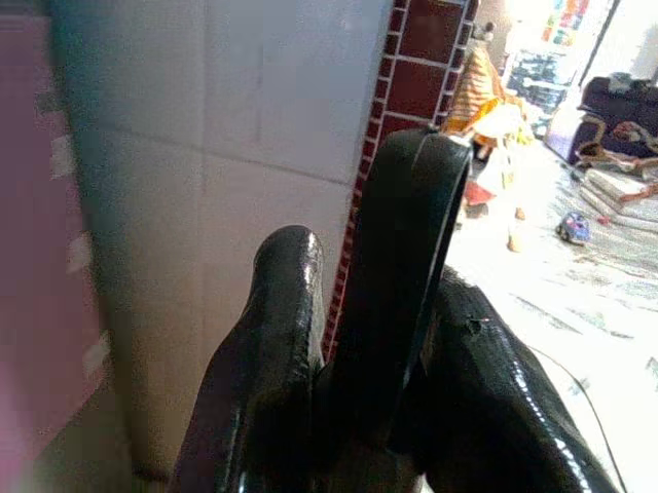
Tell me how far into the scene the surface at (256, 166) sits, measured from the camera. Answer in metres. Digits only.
0.474
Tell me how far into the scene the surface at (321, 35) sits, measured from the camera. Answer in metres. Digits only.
0.393
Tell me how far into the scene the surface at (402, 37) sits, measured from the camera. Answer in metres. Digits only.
0.376
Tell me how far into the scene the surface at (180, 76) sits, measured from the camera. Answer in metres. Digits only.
0.443
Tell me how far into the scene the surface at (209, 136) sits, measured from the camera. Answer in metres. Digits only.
0.469
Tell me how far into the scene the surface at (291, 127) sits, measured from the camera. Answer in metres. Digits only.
0.444
